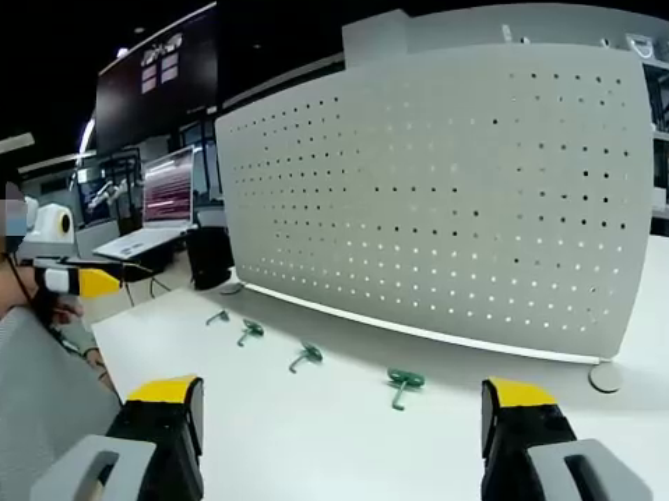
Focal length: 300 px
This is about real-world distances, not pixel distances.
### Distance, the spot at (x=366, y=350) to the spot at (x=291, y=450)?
Approx. 18.0 centimeters.

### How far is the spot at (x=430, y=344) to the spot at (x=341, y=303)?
Approx. 16.0 centimeters.

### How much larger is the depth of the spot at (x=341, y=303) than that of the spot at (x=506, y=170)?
Approx. 20.2 centimeters.

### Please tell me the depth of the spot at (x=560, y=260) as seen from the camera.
Approx. 25.6 centimeters.

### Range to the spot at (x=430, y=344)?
Approx. 37.5 centimeters.

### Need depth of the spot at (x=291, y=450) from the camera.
Approx. 23.0 centimeters.

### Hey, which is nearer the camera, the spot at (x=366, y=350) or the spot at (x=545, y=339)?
The spot at (x=545, y=339).

